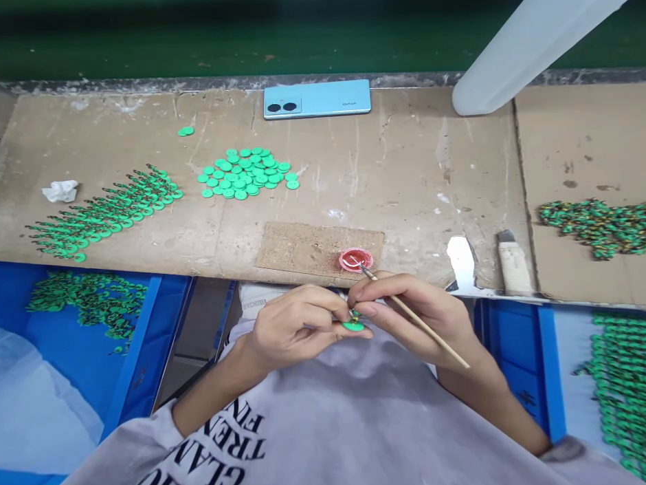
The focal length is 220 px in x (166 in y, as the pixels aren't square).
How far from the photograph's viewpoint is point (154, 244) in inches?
11.23

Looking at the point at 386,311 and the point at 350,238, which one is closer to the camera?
the point at 386,311

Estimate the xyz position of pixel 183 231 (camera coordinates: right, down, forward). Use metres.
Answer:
(-0.206, -0.022, 0.292)

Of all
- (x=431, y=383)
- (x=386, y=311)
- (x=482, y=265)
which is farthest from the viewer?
(x=482, y=265)

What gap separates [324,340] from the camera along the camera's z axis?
18.8 cm

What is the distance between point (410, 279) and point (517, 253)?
0.217 metres

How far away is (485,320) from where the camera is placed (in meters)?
0.533

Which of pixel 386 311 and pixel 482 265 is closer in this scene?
pixel 386 311

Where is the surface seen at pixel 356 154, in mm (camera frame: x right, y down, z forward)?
(46, -171, 331)

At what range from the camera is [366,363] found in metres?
0.323

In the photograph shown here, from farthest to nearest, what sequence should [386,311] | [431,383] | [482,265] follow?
[482,265], [431,383], [386,311]

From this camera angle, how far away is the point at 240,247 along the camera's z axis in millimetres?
292

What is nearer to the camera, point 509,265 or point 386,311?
point 386,311

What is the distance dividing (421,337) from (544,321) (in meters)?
0.381

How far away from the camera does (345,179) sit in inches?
12.67

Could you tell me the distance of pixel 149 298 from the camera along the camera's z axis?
14.32 inches

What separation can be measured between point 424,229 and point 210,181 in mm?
316

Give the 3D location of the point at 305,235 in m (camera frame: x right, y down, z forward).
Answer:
(-0.026, -0.012, 0.299)

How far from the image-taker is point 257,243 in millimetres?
295

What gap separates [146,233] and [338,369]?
375mm

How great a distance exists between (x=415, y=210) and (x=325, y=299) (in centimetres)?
22.1

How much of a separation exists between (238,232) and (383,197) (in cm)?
21.3

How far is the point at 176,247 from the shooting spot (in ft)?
0.940
